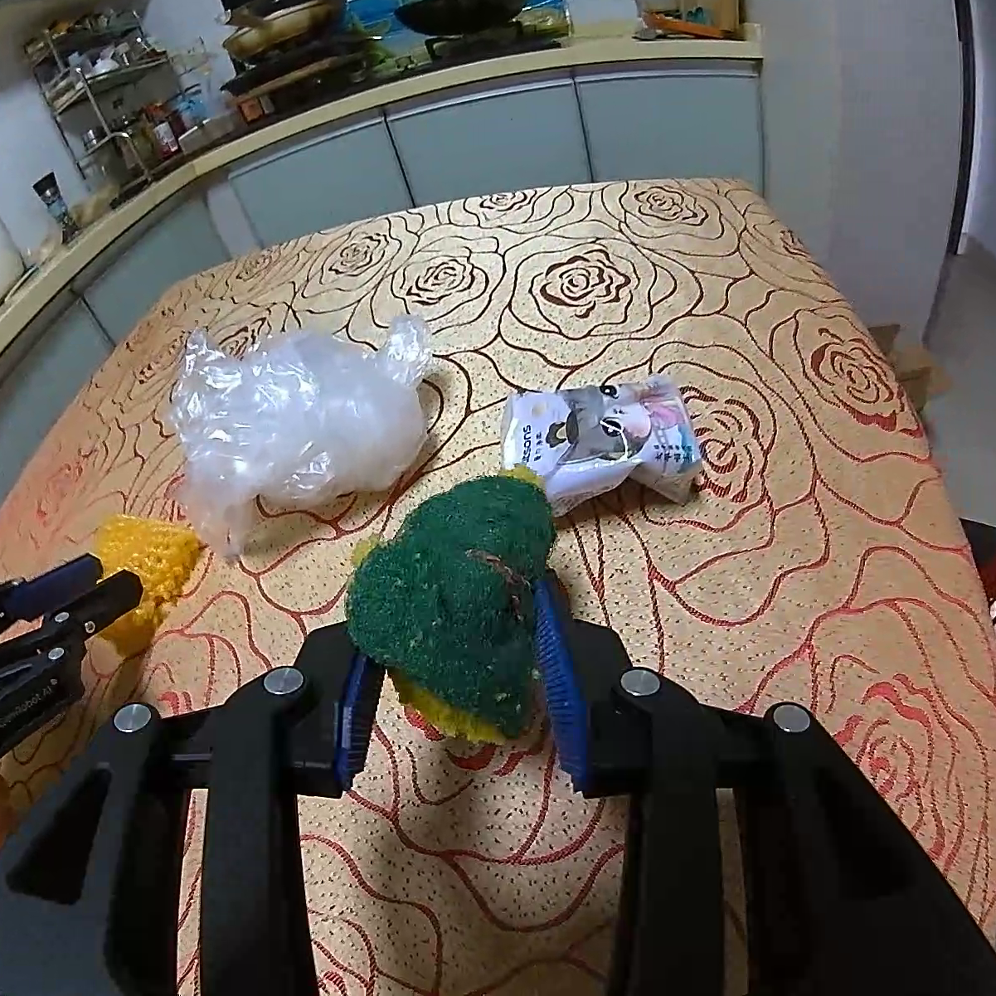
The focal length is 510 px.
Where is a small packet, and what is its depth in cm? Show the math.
Position in the image: (584, 439)
Opposite edges: (503, 459), (693, 435)
Size in the image = sqrt((693 - 503)^2 + (459 - 435)^2) = 192 px
Physical size ≈ 6.8 cm
Distance from the camera = focal length * physical size / size in the image = 510 * 6.8 / 192 = 18.1 cm
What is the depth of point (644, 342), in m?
0.240
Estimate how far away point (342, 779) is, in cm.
6.2
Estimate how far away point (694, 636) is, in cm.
14.3
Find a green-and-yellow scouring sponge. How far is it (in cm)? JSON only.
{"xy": [441, 597], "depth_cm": 9.0}
